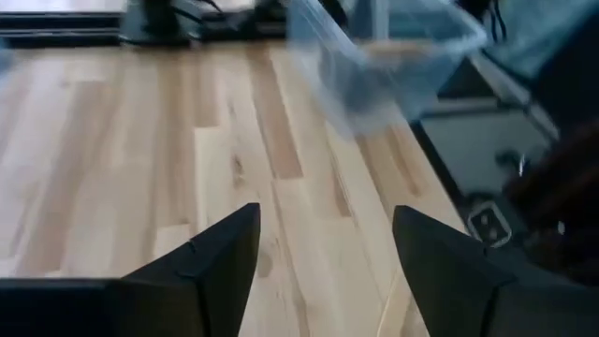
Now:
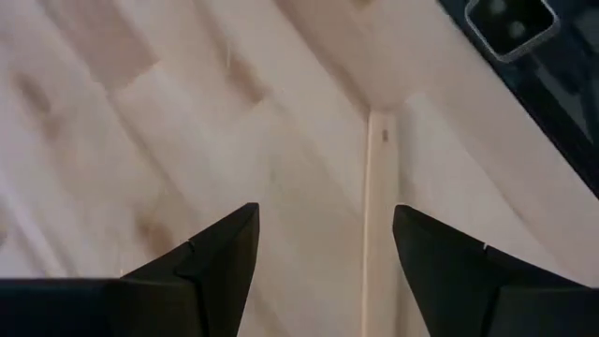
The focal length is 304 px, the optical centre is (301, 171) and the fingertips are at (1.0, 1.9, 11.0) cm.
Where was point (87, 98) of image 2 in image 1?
[262, 177]
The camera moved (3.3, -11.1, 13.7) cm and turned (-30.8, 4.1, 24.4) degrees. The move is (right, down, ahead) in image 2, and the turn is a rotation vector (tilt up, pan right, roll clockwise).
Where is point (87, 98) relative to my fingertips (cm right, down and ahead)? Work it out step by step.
Same point in image 1: (262, 177)
Lens distortion: small
Corrected for the turn = (262, 177) rotated by (30.8, -4.1, -24.4) degrees = (202, 27)
Shift in x = 202 - 87 = 115 px
Pixels from centre = 202 - 301 = -99 px
Depth = (focal length · move right - pixels from centre · move ahead) / shift = (304 · 3.3 - (-99) · 13.7) / 115 = (1003.2 - (-1356.3)) / 115 = 2359.5 / 115 = 20.5 cm
Right of the camera ≈ -14.6 cm
Down from the camera ≈ -5.0 cm
Offset = (right, down, depth) - fingertips = (-14.6, -5.0, 20.5) - (1.0, 1.9, 11.0) = (-15.6, -6.9, 9.5) cm
Between the fingers? no
